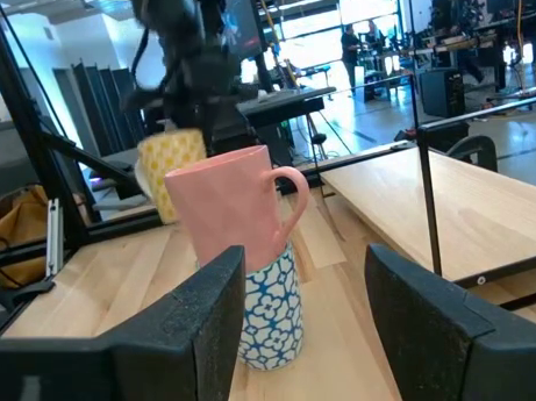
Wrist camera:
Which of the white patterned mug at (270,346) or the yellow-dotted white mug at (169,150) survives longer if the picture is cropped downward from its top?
the white patterned mug
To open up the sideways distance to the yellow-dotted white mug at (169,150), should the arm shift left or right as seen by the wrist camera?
right
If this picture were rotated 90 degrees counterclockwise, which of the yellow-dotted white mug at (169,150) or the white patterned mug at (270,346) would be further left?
the yellow-dotted white mug
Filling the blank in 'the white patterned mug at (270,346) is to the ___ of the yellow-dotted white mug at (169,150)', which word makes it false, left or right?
left
